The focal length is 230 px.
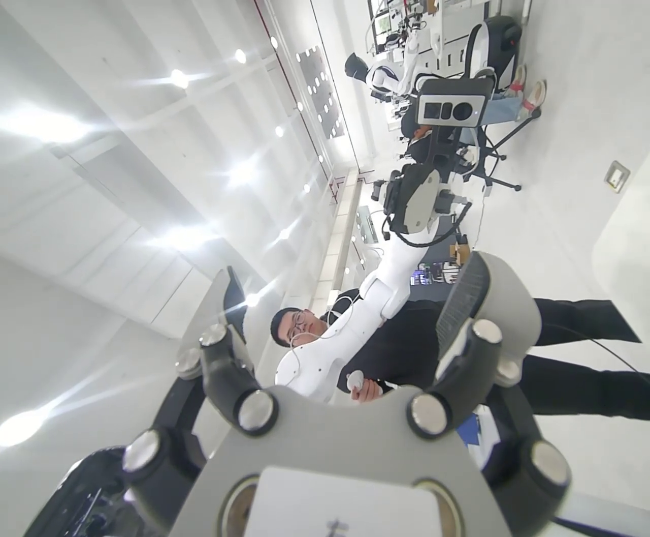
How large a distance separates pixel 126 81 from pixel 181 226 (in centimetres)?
189.1

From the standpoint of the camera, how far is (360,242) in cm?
638.8

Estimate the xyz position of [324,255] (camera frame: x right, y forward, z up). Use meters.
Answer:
(-0.518, 6.018, -0.115)

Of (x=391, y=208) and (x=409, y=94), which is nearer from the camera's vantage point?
(x=391, y=208)

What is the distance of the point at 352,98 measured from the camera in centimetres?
576.8

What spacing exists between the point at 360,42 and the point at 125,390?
24.560 feet

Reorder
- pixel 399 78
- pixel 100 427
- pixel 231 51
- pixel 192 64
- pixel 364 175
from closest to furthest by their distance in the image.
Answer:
pixel 399 78, pixel 100 427, pixel 192 64, pixel 231 51, pixel 364 175

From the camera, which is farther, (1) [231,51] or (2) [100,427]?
(1) [231,51]

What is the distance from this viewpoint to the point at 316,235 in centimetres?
581.7

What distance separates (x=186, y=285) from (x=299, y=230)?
255.8 cm

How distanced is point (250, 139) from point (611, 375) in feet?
16.940

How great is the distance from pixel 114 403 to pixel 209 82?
15.890ft

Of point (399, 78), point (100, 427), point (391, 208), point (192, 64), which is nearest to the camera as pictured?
point (391, 208)

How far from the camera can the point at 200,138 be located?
141.45 inches

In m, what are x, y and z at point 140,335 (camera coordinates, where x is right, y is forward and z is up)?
(-2.821, 3.141, -1.173)

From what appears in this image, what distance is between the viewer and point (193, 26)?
3545mm

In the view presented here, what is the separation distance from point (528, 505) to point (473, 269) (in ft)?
0.209

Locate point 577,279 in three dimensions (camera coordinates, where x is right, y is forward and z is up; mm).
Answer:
(1551, 1510, -188)

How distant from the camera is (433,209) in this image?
9.35 inches

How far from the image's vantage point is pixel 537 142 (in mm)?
1807

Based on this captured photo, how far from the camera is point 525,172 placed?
79.67 inches

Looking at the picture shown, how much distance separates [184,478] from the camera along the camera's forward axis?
55 mm

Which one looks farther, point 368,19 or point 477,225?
point 368,19
